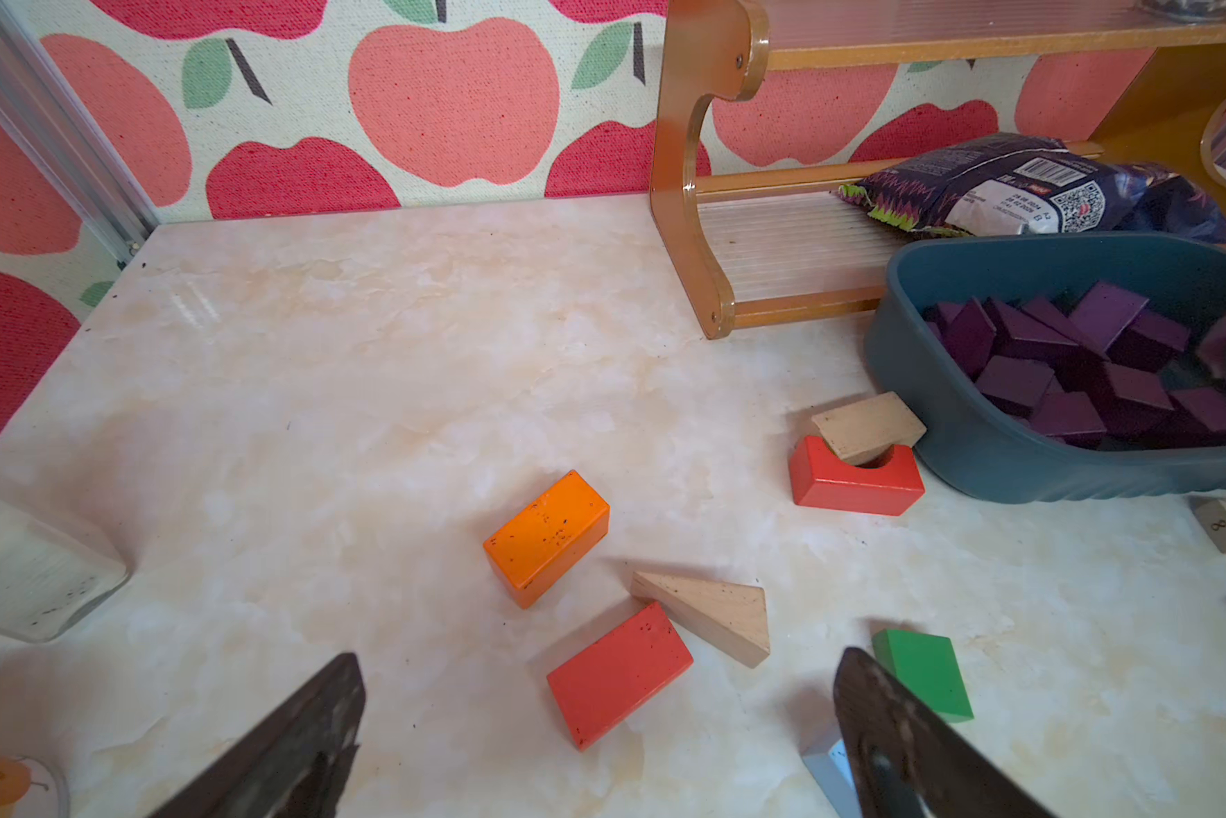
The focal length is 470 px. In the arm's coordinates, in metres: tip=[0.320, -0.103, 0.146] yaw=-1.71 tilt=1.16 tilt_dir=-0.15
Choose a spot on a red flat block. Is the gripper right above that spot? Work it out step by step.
Red flat block: at (619, 674)
Spot straight below the gripper: (589, 744)
Error right in the picture ≈ 0.014 m
Error up in the picture ≈ 0.024 m
Picture right, in the arm's axes = (cos(yaw), sin(yaw)) = (cos(-1.71), sin(-1.71)) = (-0.139, -0.990)
Picture up, in the arm's axes = (-sin(yaw), cos(yaw)) = (0.990, -0.139)
Move = error right × picture right + error up × picture up = 0.014 × (-0.139, -0.990) + 0.024 × (0.990, -0.139) = (0.022, -0.017) m
Target = tip + move = (0.320, -0.103) + (0.022, -0.017) = (0.342, -0.120) m
Length of the move = √(0.022² + (-0.017)²) = 0.028 m
Lined up (within 0.02 m)? 0.028 ≥ 0.02, so no
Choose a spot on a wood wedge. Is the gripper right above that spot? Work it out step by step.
Wood wedge: at (711, 613)
Spot straight below the gripper: (589, 744)
Error right in the picture ≈ 0.055 m
Error up in the picture ≈ 0.043 m
Picture right, in the arm's axes = (cos(yaw), sin(yaw)) = (cos(-1.71), sin(-1.71)) = (-0.139, -0.990)
Picture up, in the arm's axes = (-sin(yaw), cos(yaw)) = (0.990, -0.139)
Move = error right × picture right + error up × picture up = 0.055 × (-0.139, -0.990) + 0.043 × (0.990, -0.139) = (0.035, -0.060) m
Target = tip + move = (0.320, -0.103) + (0.035, -0.060) = (0.355, -0.163) m
Length of the move = √(0.035² + (-0.060)²) = 0.069 m
Lined up (within 0.02 m)? 0.069 ≥ 0.02, so no
